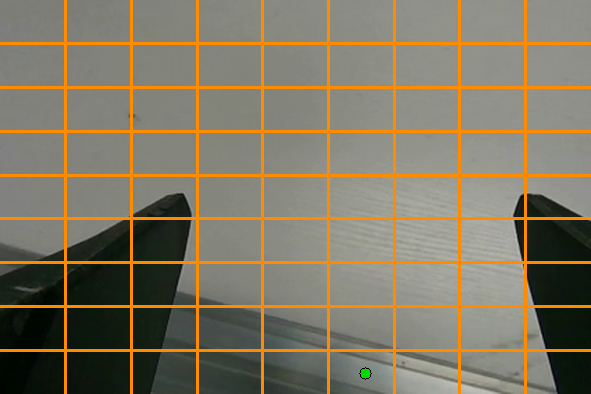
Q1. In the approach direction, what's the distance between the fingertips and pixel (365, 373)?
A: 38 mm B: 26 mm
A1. A: 38 mm

